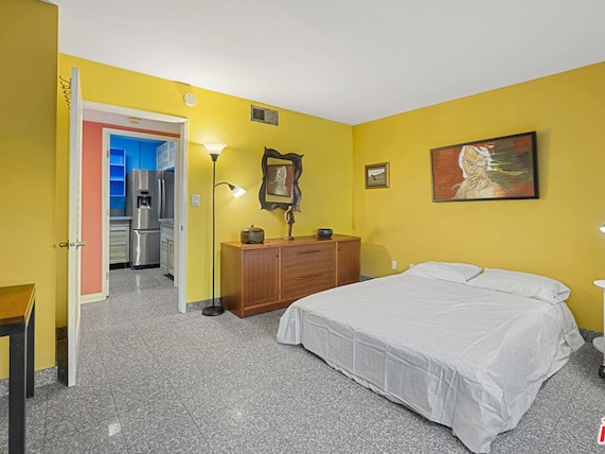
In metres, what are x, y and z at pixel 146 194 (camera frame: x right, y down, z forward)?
(-2.88, -0.60, 5.92)

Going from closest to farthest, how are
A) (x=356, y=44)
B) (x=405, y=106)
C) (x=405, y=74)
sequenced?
(x=356, y=44)
(x=405, y=74)
(x=405, y=106)

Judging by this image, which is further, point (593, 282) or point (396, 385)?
point (593, 282)

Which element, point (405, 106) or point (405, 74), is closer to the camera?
point (405, 74)

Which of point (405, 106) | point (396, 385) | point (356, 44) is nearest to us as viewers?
point (396, 385)

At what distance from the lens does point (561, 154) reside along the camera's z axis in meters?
2.92

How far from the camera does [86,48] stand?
2.70 metres

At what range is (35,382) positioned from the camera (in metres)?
2.10

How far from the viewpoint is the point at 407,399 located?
1.83m

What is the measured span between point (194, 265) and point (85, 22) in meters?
2.33

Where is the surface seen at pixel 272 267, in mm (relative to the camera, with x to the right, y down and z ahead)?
(-333, 462, 3584)

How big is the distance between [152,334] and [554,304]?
353 centimetres

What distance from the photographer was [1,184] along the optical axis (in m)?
1.99

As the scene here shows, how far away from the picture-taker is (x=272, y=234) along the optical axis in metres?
4.20

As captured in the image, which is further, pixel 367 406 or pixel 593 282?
pixel 593 282

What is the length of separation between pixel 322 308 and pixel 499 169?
242 cm

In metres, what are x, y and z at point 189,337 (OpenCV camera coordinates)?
(-1.03, 1.01, 2.91)

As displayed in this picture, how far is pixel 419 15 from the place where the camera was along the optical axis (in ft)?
6.98

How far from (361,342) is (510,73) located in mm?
2886

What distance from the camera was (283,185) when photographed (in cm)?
416

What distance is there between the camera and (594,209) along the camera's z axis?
274 cm

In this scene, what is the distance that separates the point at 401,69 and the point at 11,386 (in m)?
3.40

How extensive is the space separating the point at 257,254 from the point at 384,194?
215 cm
